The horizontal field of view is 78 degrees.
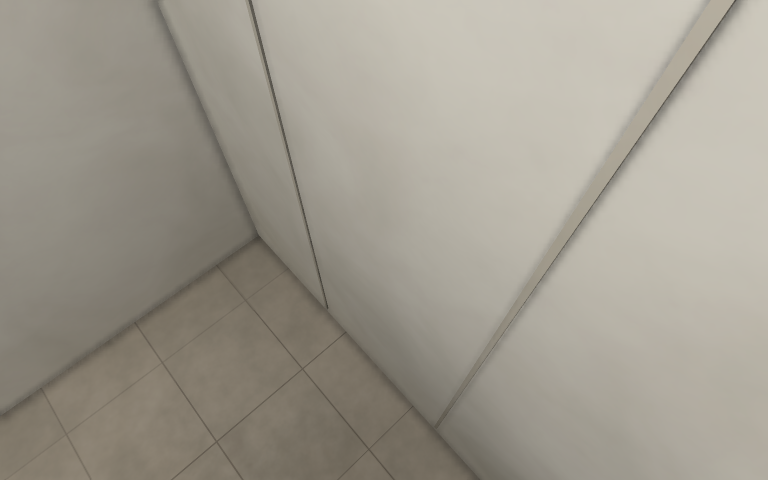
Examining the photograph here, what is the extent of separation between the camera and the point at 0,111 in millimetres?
969

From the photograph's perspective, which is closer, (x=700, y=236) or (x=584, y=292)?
(x=700, y=236)

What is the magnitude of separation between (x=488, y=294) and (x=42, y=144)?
1049 mm

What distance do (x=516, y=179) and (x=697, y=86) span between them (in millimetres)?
195

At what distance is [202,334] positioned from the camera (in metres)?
1.71

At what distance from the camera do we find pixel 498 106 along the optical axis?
1.400 ft

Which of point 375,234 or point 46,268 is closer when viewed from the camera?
point 375,234

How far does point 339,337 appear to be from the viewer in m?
1.71

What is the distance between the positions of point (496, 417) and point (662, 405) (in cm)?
51.0

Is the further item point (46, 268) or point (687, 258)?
point (46, 268)

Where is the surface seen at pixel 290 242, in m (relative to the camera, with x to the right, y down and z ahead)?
(-0.300, 0.008, 1.518)

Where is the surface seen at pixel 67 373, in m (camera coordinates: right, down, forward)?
(-1.097, 0.463, 1.639)

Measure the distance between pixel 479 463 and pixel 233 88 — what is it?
3.887 feet

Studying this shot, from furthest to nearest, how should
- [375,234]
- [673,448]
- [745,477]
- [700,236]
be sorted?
[375,234], [673,448], [745,477], [700,236]

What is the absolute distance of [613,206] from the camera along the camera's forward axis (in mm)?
394

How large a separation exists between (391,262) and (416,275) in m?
0.08

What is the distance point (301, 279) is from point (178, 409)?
59.7 centimetres

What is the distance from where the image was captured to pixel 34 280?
130.4 centimetres

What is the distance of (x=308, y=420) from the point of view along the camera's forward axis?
5.148 feet

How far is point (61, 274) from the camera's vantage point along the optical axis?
4.446 feet

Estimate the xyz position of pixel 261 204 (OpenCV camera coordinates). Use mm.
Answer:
(-390, -113, 1506)

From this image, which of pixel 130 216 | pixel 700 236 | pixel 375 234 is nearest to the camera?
pixel 700 236

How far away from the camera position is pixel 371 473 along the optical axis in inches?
58.74
